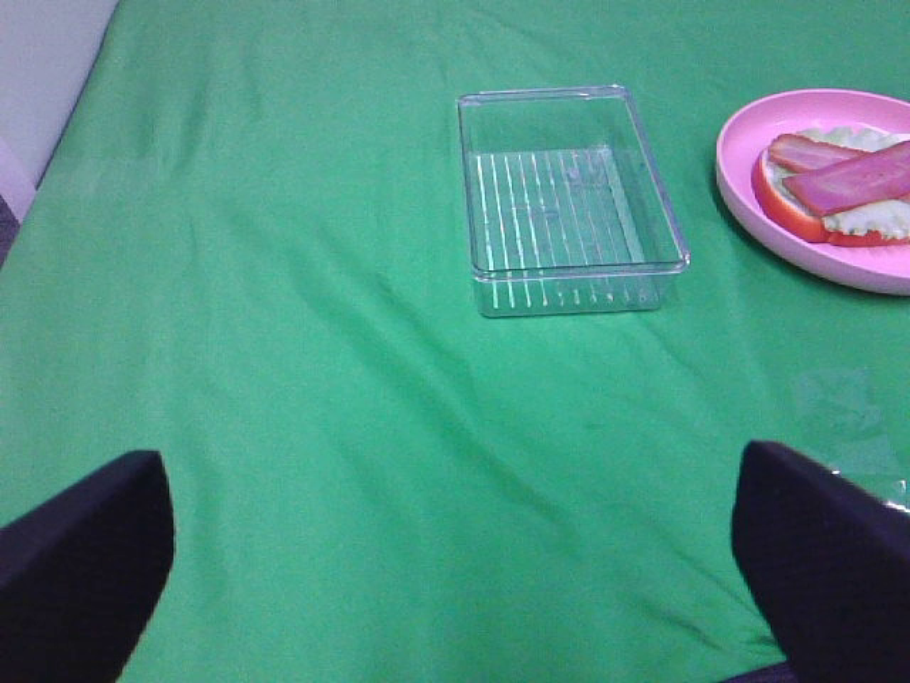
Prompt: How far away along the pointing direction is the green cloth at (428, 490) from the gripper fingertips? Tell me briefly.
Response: About 0.223m.

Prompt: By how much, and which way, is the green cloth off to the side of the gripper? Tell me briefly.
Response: Just about 0.010m to the left.

